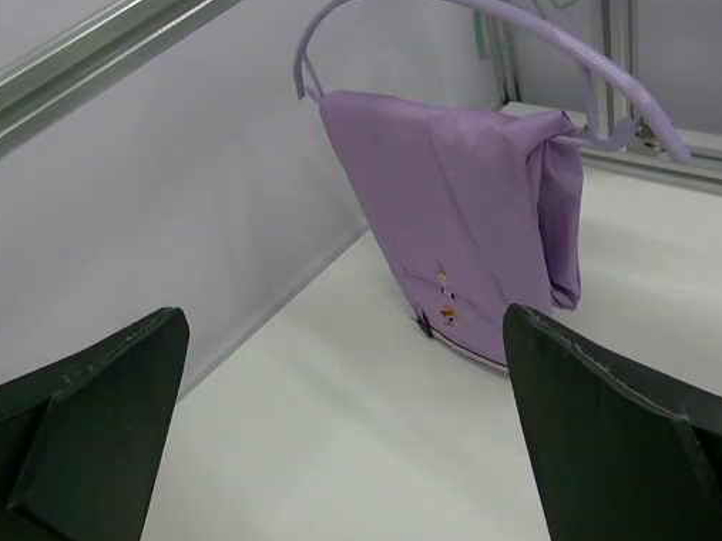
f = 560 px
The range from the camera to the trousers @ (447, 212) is 49.0cm.
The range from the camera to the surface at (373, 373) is 69.3cm.
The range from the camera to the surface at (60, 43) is 27.4cm.
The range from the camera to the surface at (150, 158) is 64.6cm.
